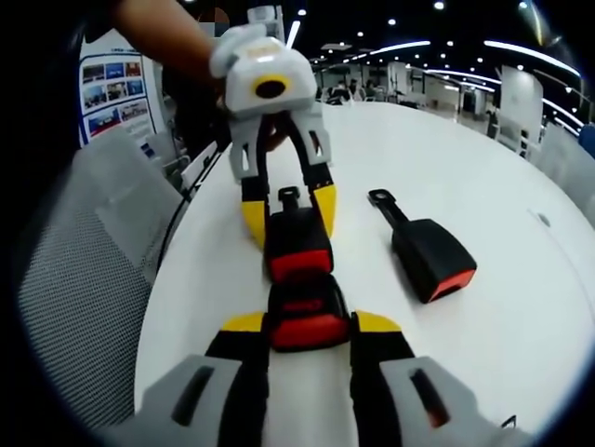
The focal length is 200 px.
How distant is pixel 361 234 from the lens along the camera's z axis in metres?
0.18

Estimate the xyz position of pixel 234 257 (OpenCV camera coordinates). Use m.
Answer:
(-0.067, 0.028, 0.178)

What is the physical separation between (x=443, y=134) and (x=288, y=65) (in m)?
0.67

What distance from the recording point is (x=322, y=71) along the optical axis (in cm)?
446.8

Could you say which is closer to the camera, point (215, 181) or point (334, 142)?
point (215, 181)

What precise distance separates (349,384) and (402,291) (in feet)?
0.26

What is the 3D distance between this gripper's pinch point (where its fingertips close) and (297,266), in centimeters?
3.7

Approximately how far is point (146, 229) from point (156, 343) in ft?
0.51

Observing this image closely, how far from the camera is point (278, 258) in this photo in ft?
0.43

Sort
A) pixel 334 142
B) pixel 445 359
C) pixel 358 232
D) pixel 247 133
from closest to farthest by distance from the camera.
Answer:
pixel 445 359, pixel 247 133, pixel 358 232, pixel 334 142

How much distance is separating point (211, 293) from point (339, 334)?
0.11 m

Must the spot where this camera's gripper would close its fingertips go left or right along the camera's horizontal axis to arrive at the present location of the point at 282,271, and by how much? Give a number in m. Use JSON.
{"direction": "left", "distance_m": 0.019}

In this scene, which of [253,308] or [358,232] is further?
[358,232]

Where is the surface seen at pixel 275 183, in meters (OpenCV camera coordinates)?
(-0.042, -0.065, 0.284)

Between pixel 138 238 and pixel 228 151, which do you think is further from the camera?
pixel 228 151

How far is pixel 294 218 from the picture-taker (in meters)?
0.17

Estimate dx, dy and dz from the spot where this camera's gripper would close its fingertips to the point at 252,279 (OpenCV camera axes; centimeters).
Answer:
(-4.7, -1.8, 3.1)

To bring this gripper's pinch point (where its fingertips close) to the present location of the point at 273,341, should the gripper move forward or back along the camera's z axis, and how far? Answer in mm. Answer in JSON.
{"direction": "back", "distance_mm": 26}

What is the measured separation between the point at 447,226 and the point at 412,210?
4.7cm

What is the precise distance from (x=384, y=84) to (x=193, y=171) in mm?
6061

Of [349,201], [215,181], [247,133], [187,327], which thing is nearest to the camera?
[187,327]

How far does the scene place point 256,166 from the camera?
16.6 centimetres

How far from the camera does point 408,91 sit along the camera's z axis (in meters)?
4.04

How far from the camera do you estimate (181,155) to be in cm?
128.3

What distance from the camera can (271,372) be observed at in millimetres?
98

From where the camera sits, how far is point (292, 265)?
133 mm

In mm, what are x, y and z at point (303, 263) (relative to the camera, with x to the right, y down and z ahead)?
(0, 24, 133)
